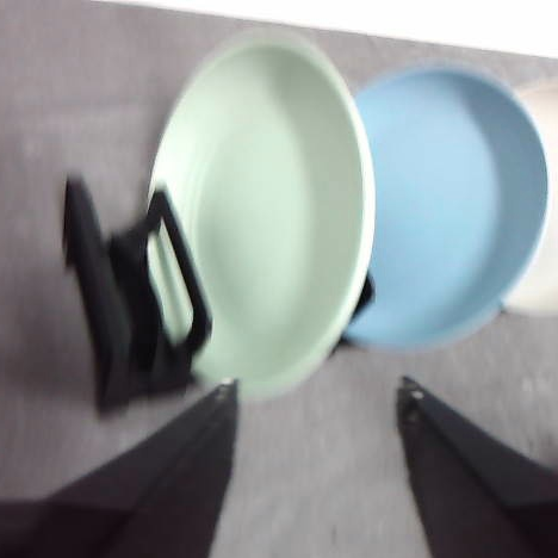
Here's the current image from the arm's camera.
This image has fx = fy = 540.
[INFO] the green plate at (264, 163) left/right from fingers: 3.5 cm to the left.
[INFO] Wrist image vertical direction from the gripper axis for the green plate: Up.
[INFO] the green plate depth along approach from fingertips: 23.0 cm.
